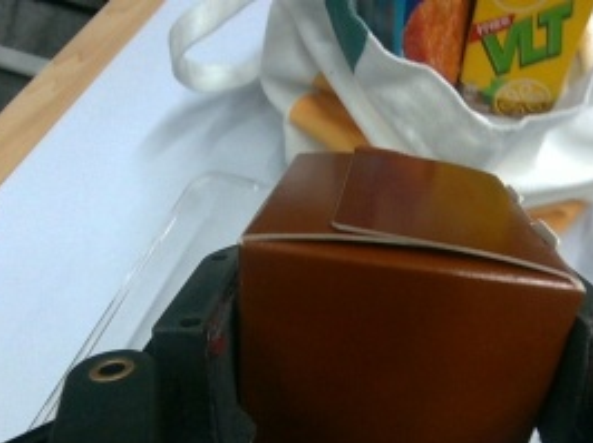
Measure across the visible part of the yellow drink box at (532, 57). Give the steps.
Actual size ≈ 6.3 cm
Endpoints: (464, 57), (571, 57)
Size in pixels = 571 - 464 = 107 px
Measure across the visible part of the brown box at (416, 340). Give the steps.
Actual size ≈ 5.3 cm
Endpoints: (241, 340), (562, 340)
Size in pixels = 562 - 241 = 321 px
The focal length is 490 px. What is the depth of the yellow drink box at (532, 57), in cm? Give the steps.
Distance from the camera = focal length · actual size / size in pixels = 490 · 6.3 / 107 = 28.9 cm
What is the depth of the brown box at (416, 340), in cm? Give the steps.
Distance from the camera = focal length · actual size / size in pixels = 490 · 5.3 / 321 = 8.1 cm
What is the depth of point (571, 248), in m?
0.28
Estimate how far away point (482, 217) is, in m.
0.09
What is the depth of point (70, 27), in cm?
149.0
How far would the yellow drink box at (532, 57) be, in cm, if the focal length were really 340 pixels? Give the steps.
Distance from the camera = focal length · actual size / size in pixels = 340 · 6.3 / 107 = 20.0 cm
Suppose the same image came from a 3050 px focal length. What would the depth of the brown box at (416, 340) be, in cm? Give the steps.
Distance from the camera = focal length · actual size / size in pixels = 3050 · 5.3 / 321 = 50.4 cm
